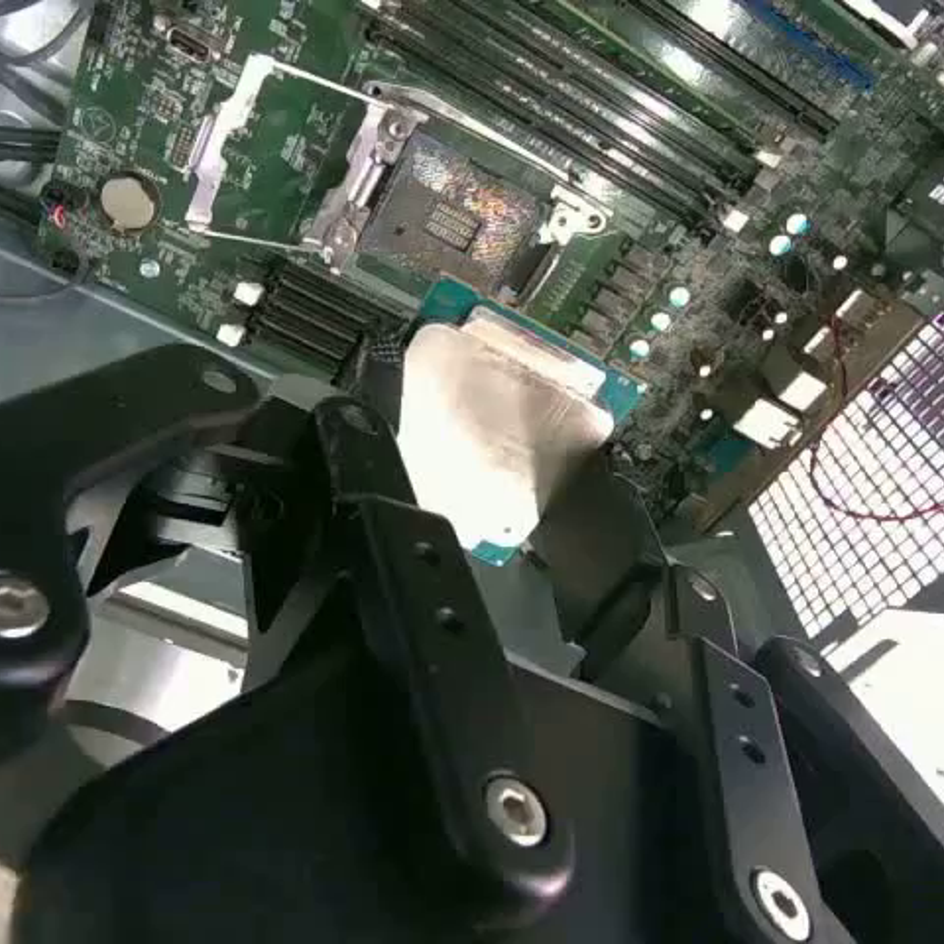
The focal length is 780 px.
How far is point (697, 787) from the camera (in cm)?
7.7
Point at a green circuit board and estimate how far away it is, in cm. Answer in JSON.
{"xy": [705, 118], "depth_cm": 27.4}
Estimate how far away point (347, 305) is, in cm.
32.1
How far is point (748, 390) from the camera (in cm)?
32.1
